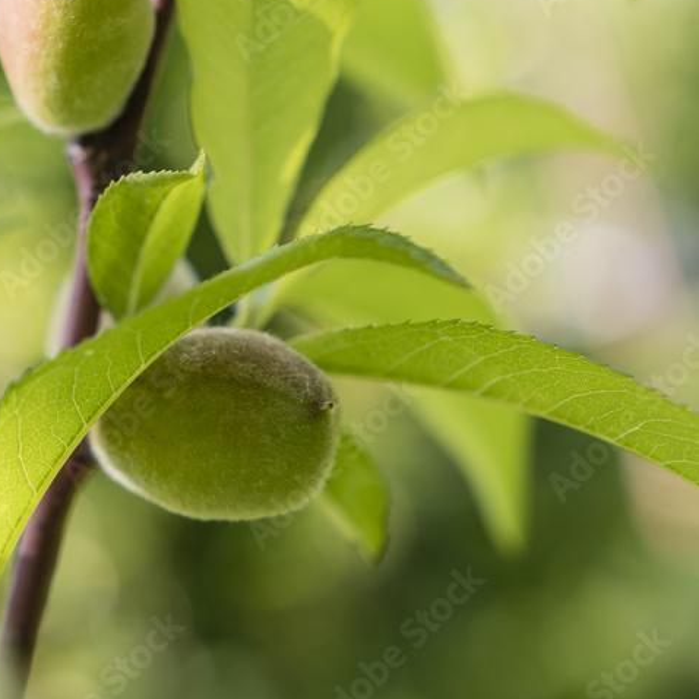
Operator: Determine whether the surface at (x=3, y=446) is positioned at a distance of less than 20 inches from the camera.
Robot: yes
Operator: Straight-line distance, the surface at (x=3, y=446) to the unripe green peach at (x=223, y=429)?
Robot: I'd say 1.1 inches.
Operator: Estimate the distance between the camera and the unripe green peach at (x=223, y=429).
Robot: It's 7.9 inches away.
